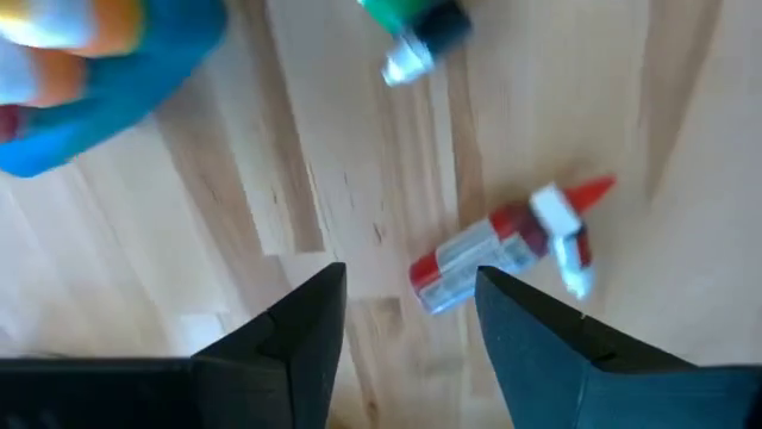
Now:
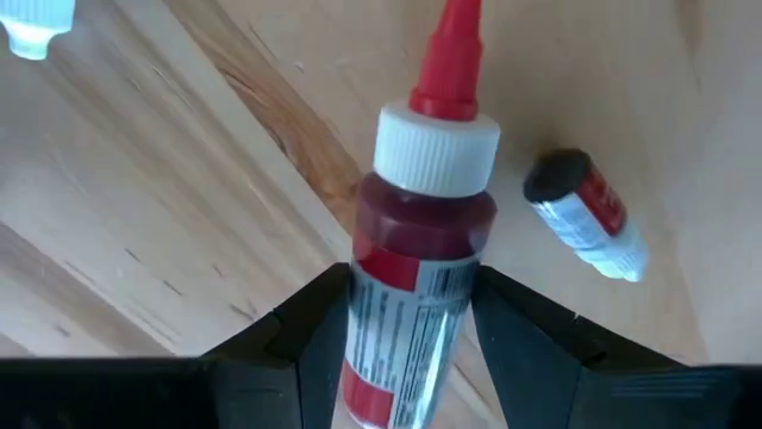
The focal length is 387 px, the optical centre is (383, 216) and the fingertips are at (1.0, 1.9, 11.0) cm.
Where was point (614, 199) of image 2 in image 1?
[590, 250]
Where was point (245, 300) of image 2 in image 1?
[382, 224]
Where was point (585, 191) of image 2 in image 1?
[581, 241]
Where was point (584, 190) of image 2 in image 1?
[581, 240]
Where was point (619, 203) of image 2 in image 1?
[591, 252]
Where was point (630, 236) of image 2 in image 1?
[590, 271]
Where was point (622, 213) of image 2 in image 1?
[590, 258]
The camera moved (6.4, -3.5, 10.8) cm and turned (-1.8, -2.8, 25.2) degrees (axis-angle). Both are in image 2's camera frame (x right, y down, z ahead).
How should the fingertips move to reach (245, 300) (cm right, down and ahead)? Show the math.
Match in image 1: (382, 224)
Lens distortion: small
Without the rotation = (382, 224) rotated by (1.8, 2.8, -25.2) degrees = (401, 208)
Parallax in x = 401 - 245 = 156 px
Pixels from centre = 401 - 383 = 18 px
Depth = (focal length * move right - pixels from centre * move ahead) / parallax = (387 * 6.4 - 18 * 10.8) / 156 = (2476.8 - 194.4) / 156 = 2282.4 / 156 = 14.6 cm
Right of the camera = (x - centre x) * depth / focal length = (245 - 383) * 14.6 / 387 = -5.2 cm
Down from the camera = (y - centre y) * depth / focal length = (300 - 216) * 14.6 / 387 = 3.2 cm
From the fingertips = (right, down, depth) - fingertips = (-5.2, 3.2, 14.6) - (1.0, 1.9, 11.0) = (-6.2, 1.3, 3.6) cm
Between the fingers? no
